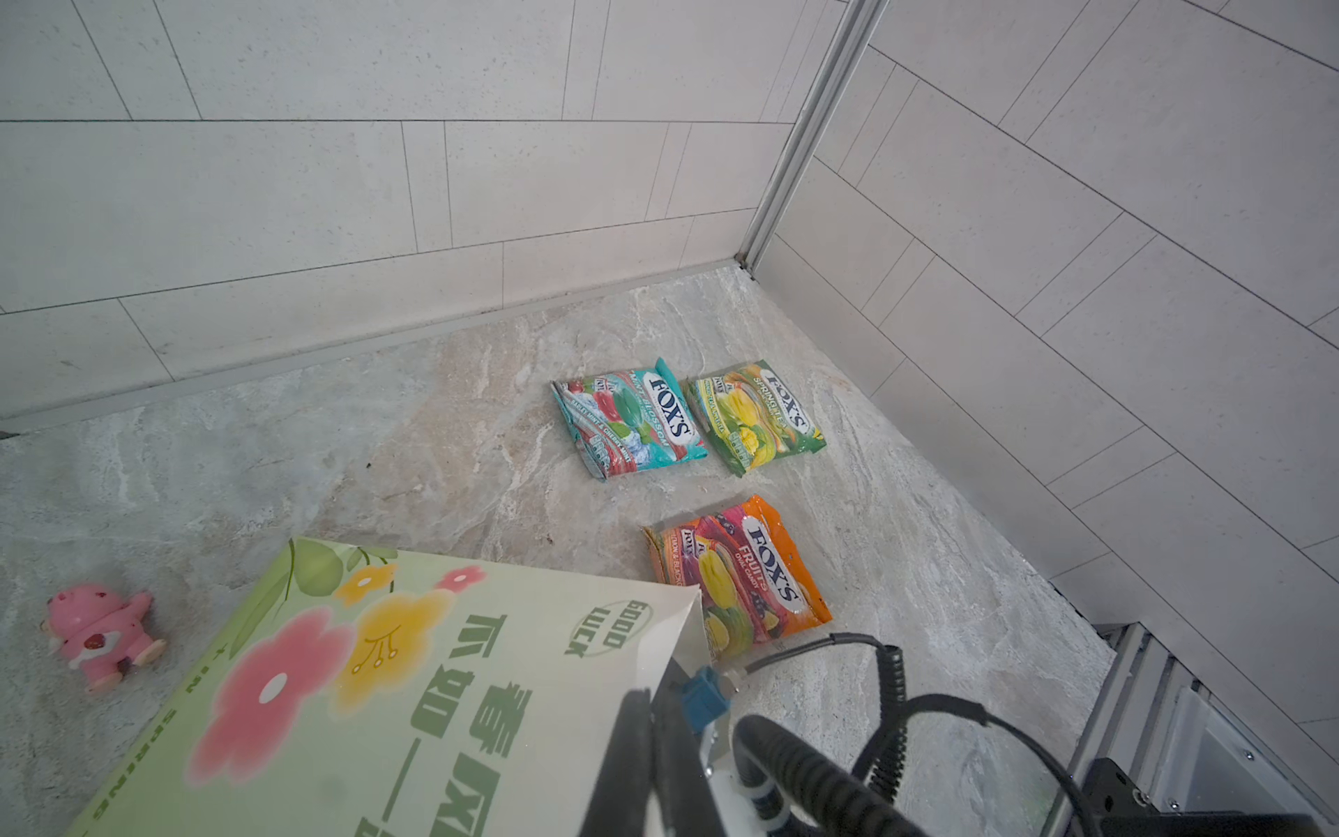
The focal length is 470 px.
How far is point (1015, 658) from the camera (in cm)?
50.6
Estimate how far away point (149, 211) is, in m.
0.355
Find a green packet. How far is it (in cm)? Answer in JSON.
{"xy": [750, 413], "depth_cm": 55.3}
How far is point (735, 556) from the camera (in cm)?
44.9
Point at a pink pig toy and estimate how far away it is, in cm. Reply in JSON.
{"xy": [100, 629], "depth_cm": 29.2}
